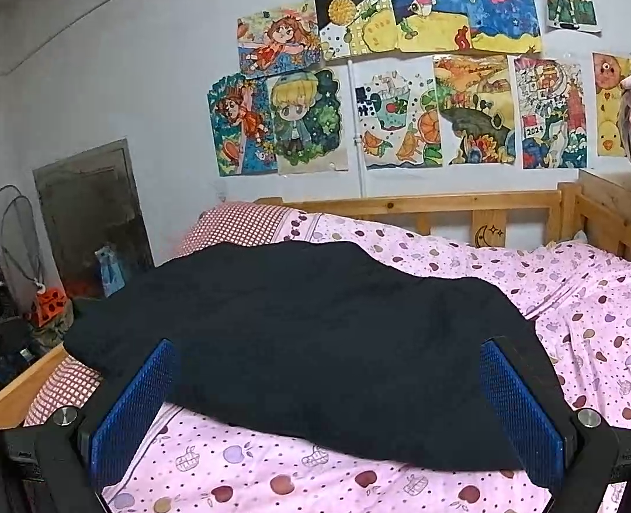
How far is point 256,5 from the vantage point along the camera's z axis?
105.2 cm

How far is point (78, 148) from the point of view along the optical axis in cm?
151.2

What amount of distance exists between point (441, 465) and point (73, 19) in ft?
7.094

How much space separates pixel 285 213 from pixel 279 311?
0.457 metres

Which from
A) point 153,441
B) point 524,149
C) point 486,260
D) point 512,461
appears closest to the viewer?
point 512,461

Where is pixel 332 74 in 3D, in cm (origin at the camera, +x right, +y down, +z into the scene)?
(5.5, -60.5, 109.1)

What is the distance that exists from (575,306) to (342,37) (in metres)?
1.039

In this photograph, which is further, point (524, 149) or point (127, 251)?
point (127, 251)

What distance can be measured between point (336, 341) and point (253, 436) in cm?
11.6

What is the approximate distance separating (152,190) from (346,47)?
1.018 m

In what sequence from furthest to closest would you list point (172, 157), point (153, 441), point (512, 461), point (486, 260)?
point (172, 157)
point (486, 260)
point (153, 441)
point (512, 461)

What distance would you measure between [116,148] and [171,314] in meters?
1.456

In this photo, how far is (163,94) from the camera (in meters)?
1.279

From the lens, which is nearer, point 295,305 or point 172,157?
point 295,305

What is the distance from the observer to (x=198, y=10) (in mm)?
1103

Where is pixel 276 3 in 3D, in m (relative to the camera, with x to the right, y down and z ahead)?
(-0.147, -0.886, 1.034)

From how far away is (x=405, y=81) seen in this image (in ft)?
3.413

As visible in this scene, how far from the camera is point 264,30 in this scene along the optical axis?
108.3cm

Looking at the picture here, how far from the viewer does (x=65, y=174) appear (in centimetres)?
160.6

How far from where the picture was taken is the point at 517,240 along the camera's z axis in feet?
3.597

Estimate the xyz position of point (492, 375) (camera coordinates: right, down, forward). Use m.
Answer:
(0.053, 0.037, 0.096)

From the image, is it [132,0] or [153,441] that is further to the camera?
[132,0]

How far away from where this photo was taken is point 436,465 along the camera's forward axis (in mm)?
246
